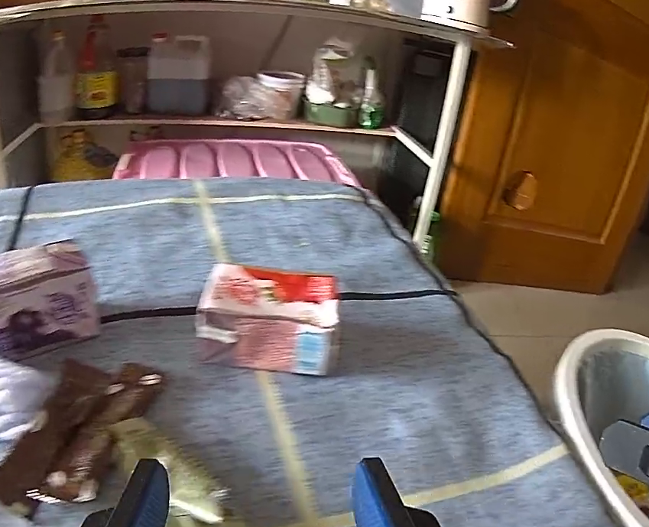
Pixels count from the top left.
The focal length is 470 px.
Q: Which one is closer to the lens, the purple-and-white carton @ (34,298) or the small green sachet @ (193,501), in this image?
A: The small green sachet, I think.
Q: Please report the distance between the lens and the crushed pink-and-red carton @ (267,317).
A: 238 mm, roughly.
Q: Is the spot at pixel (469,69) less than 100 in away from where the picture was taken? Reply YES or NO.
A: YES
